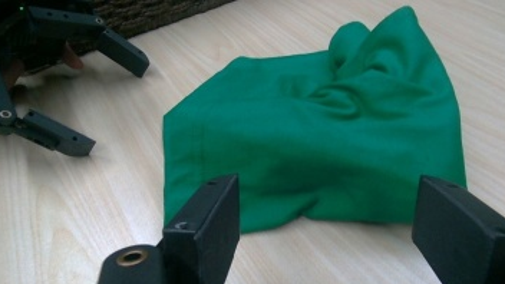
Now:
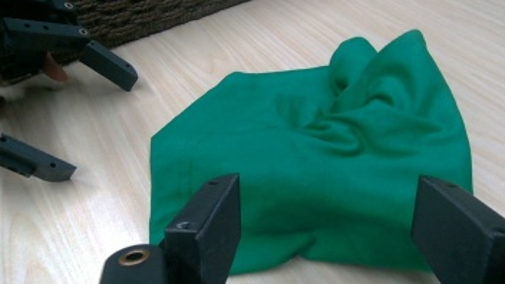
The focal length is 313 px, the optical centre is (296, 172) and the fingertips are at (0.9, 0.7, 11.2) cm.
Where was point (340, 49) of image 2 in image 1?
[338, 33]
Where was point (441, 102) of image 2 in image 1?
[431, 69]
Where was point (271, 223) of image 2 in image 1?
[277, 182]
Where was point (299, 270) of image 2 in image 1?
[303, 228]
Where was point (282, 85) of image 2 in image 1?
[284, 68]
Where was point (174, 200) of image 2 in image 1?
[187, 162]
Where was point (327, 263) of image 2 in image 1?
[329, 221]
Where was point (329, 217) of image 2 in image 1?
[330, 174]
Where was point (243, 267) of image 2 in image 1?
[251, 226]
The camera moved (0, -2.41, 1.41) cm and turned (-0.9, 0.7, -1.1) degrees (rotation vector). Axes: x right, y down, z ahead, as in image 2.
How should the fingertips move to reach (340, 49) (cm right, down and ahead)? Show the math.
In image 1: (338, 33)
Lens distortion: small
With the camera's turn undone = (338, 33) rotated by (0.9, -0.7, 1.1) degrees = (337, 28)
Parallax in y = 28 - 49 = -21 px
Pixels from centre = 28 - 172 = -144 px
Depth = (focal length * move down - pixels from centre * move ahead) / parallax = (313 * (-2.41) - (-144) * 1.41) / (-21) = (-754.33 - (-203.04)) / (-21) = -551.29 / (-21) = 26.3 cm
Right of the camera = (x - centre x) * depth / focal length = (340 - 296) * 26.3 / 313 = 3.7 cm
Down from the camera = (y - centre y) * depth / focal length = (49 - 172) * 26.3 / 313 = -10.3 cm
From the fingertips = (right, down, depth) - fingertips = (3.7, -10.3, 26.3) - (0.9, 0.7, 11.2) = (2.8, -11.0, 15.1) cm
Is that point where the fingertips would close? no
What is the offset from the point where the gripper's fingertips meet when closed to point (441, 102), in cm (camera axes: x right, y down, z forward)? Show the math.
In image 1: (431, 69)
Lens distortion: small
With the camera's turn undone = (431, 69) rotated by (0.9, -0.7, 1.1) degrees = (429, 67)
Parallax in y = 67 - 102 = -35 px
Pixels from centre = 67 - 172 = -105 px
Depth = (focal length * move down - pixels from centre * move ahead) / parallax = (313 * (-2.41) - (-105) * 1.41) / (-35) = (-754.33 - (-148.05)) / (-35) = -606.28 / (-35) = 17.3 cm
Right of the camera = (x - centre x) * depth / focal length = (441 - 296) * 17.3 / 313 = 8.0 cm
Down from the camera = (y - centre y) * depth / focal length = (102 - 172) * 17.3 / 313 = -3.9 cm
From the fingertips = (right, down, depth) - fingertips = (8.0, -3.9, 17.3) - (0.9, 0.7, 11.2) = (7.1, -4.6, 6.1) cm
Is that point where the fingertips would close? no
